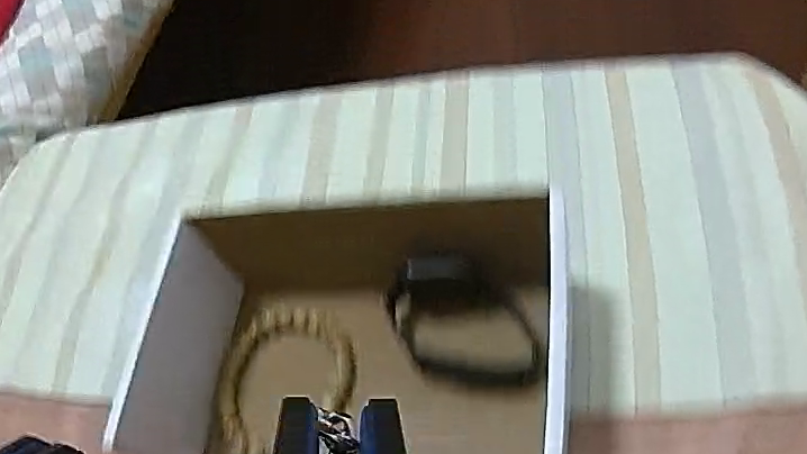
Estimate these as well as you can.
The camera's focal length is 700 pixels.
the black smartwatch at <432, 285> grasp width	5.6 cm
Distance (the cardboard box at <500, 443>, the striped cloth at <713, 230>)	14.6 cm
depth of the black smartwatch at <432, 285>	31.6 cm
